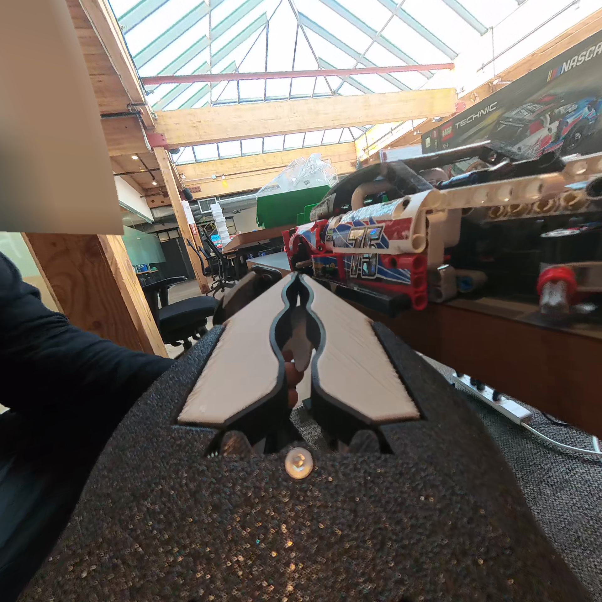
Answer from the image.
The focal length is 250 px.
1. Given 30 cm, is the lego car seen at (374, 260) nearer the camera than that?
yes
2. What is the distance between the power strip seen at (488, 400) and the brown wooden bench seen at (488, 342), measured point to point, in cm? Number only.
102.1
3. Work out how far the brown wooden bench seen at (488, 342) is from the camera's viewpoint. I need it in cm. Number only.
9.7
